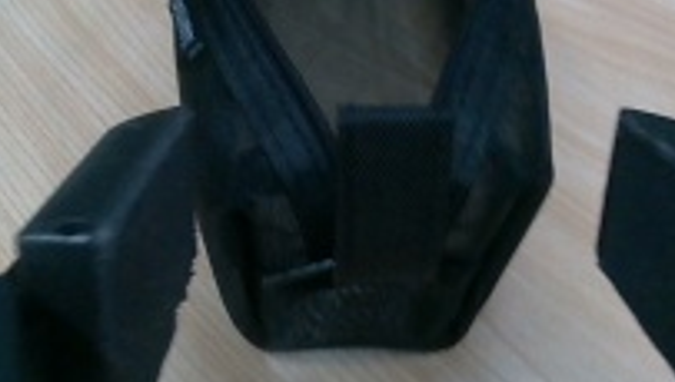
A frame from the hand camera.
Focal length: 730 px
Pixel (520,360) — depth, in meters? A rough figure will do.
0.18
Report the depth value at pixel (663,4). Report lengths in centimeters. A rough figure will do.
29
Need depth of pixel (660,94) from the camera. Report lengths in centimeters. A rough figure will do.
25
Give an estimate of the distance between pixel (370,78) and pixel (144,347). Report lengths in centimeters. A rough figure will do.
18
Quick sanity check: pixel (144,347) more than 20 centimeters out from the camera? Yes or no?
No.
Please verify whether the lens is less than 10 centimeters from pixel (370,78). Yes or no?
No.
